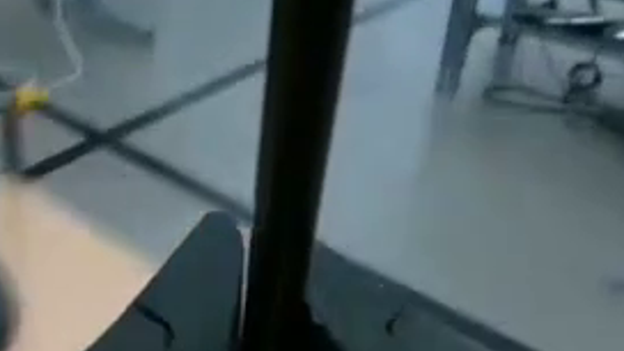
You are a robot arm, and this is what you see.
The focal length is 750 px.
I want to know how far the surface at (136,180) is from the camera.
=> 2.00 metres
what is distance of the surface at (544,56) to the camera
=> 2.96 metres
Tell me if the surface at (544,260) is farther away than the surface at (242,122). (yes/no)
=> no
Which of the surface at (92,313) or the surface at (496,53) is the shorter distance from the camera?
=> the surface at (92,313)
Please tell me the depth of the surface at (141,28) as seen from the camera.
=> 2.87 metres
